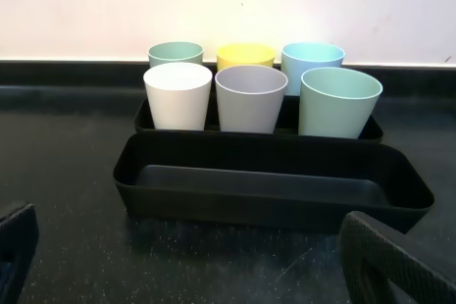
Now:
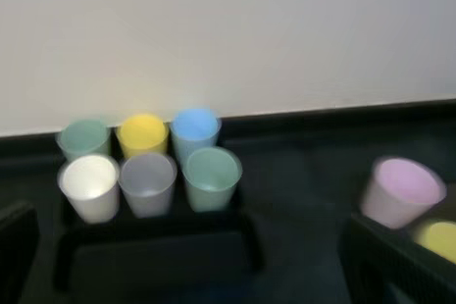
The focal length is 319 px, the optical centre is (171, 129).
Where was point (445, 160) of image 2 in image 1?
out of view
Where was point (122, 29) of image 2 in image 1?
out of view
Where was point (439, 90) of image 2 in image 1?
out of view
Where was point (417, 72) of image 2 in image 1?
out of view
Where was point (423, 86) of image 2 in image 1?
out of view
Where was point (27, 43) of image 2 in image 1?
out of view
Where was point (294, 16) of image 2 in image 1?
out of view
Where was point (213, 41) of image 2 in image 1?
out of view
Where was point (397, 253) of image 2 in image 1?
on the gripper
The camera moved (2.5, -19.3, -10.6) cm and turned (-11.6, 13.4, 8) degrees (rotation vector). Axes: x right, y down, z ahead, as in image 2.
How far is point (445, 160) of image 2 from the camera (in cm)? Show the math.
Match in image 1: out of view, so can't triangulate
Depth: about 56.6 cm
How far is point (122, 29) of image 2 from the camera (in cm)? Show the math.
Match in image 1: out of view, so can't triangulate
Depth: about 42.9 cm
